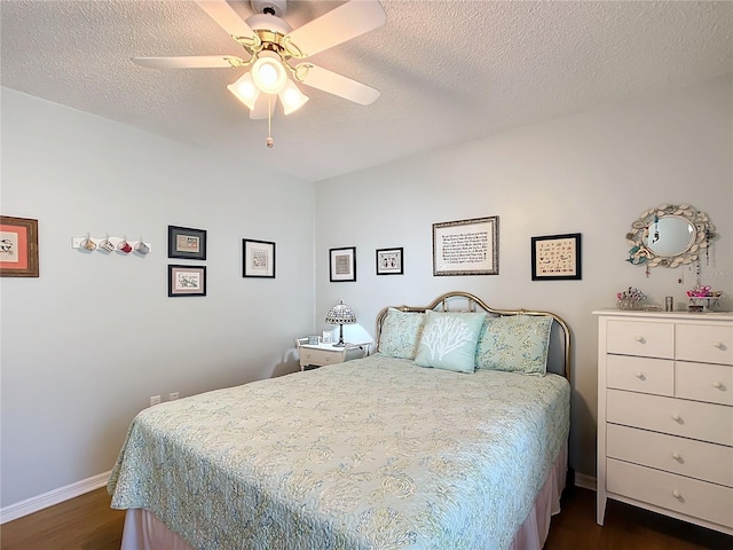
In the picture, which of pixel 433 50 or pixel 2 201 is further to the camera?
pixel 2 201

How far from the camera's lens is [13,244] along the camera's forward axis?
2.19 metres

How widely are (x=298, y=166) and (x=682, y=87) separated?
2.89 m

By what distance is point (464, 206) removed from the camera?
10.1 ft

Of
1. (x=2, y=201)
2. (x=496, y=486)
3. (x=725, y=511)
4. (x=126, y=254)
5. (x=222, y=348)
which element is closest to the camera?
(x=496, y=486)

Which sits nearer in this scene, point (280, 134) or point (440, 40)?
point (440, 40)

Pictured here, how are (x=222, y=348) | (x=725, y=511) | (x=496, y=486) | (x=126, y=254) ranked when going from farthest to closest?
(x=222, y=348) > (x=126, y=254) > (x=725, y=511) > (x=496, y=486)

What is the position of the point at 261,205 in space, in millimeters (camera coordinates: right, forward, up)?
(-1013, 3607, 670)

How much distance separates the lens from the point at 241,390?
2094mm

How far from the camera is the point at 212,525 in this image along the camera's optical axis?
52.2 inches

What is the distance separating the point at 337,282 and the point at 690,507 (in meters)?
3.03

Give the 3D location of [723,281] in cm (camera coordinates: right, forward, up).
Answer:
(199, 208, -4)

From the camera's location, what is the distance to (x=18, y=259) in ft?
7.23

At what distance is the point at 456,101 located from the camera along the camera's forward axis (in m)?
2.35

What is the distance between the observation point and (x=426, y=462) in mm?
1241

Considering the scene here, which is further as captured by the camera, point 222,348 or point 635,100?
point 222,348

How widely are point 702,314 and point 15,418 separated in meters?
3.79

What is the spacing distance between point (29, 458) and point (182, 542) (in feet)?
4.96

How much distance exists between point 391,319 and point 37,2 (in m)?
2.70

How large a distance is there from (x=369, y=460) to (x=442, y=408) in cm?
63

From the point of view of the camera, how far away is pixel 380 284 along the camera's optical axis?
3.61 meters

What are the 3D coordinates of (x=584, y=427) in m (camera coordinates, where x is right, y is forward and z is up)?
(1.47, 2.52, -1.03)

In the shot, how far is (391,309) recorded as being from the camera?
333cm
